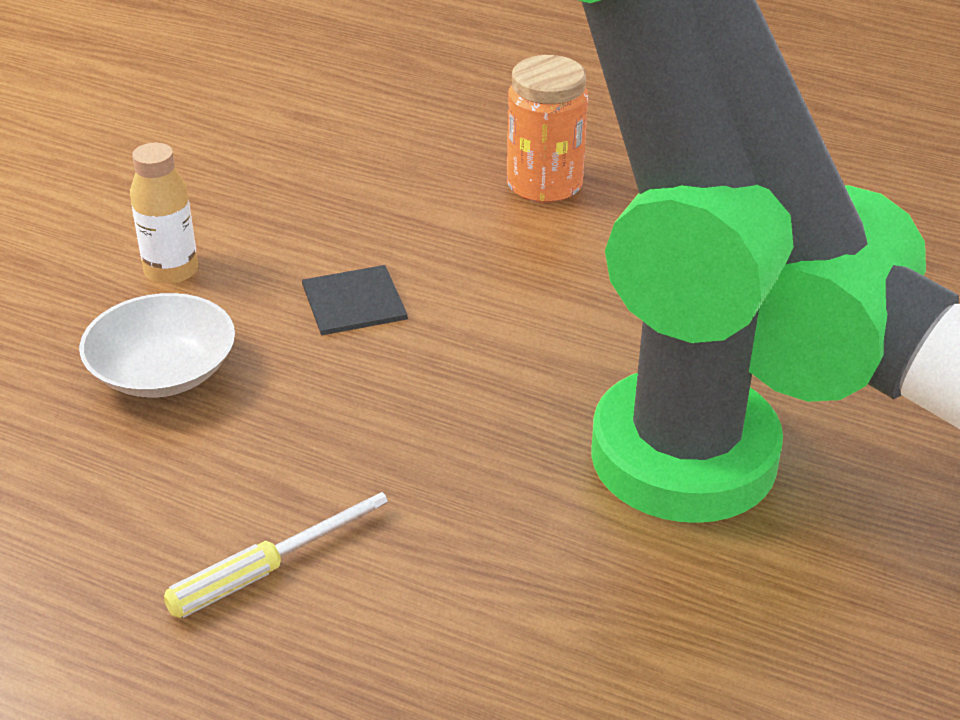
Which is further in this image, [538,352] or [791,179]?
[538,352]

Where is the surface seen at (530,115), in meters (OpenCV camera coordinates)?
(0.042, -0.201, 1.179)

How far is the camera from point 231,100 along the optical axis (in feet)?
4.492

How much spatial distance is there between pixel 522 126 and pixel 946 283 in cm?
36.6

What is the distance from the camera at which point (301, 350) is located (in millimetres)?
1079

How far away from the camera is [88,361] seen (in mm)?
1025

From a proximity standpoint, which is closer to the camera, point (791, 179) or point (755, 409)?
point (791, 179)

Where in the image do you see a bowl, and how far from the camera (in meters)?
(157, 344), 1.077 meters

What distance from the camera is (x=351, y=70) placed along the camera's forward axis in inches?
55.76

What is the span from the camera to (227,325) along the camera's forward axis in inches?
41.58

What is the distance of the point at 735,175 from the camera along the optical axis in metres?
0.816

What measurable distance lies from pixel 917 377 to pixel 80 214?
71.4 cm

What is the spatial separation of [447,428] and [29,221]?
44.0cm

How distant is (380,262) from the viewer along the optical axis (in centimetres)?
116.7

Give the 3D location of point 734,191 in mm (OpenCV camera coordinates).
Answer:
(145, -96, 817)

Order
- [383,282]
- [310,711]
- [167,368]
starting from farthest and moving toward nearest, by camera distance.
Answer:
[383,282] > [167,368] > [310,711]

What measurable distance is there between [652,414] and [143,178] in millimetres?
437

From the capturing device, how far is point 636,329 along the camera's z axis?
1101 millimetres

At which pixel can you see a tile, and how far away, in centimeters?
[354,300], 111.9 centimeters
